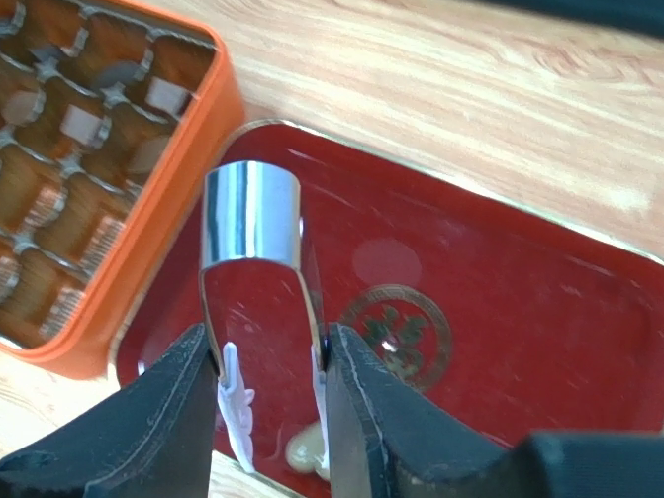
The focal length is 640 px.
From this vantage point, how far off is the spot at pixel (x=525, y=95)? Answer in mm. about 359 mm
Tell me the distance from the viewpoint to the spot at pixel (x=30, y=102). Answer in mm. about 348 mm
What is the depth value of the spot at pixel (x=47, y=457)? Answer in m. about 0.071 m
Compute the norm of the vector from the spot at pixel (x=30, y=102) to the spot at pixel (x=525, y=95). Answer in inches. about 10.8 in
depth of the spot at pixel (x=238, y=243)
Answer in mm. about 121 mm
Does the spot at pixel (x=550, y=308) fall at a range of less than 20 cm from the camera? no
